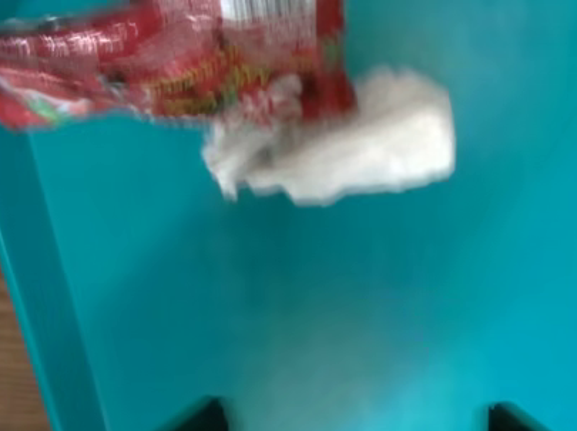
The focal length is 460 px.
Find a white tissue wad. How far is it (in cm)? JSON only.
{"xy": [378, 151], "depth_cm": 14.1}
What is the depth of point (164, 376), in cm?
20.7
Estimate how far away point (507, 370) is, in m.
0.210
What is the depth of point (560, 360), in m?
0.209
